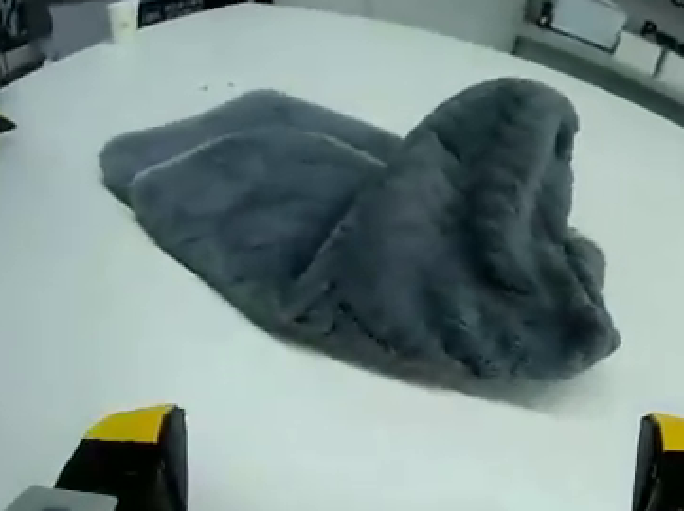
point [254, 165] z-depth (millimeters) ... 292
est. distance point [641, 95] to point [544, 474] (millimeters) ... 2435
estimated depth of point [641, 95] (millimeters) ... 1686
measured distance point [262, 390] to point [254, 165] (millimeters) ... 170
lens-to-point [539, 6] distance (millimeters) ... 1845
measured depth of point [440, 237] (millimeters) ... 221
